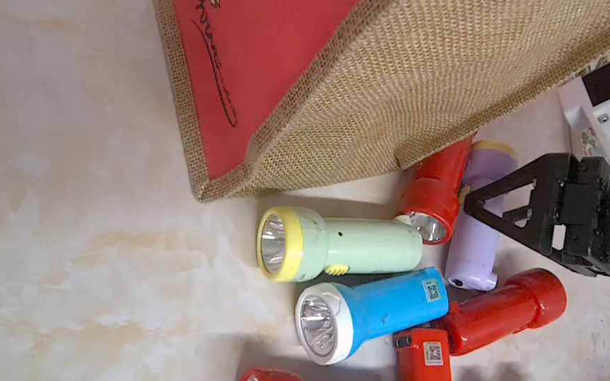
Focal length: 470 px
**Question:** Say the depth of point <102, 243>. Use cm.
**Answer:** approximately 27.4 centimetres

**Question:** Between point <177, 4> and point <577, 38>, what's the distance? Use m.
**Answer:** approximately 0.243 metres

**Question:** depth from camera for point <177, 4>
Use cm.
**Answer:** approximately 32.3 centimetres

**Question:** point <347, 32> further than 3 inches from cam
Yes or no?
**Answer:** yes

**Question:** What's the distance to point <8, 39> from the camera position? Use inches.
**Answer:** approximately 11.0 inches

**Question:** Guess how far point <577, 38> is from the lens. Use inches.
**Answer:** approximately 9.9 inches

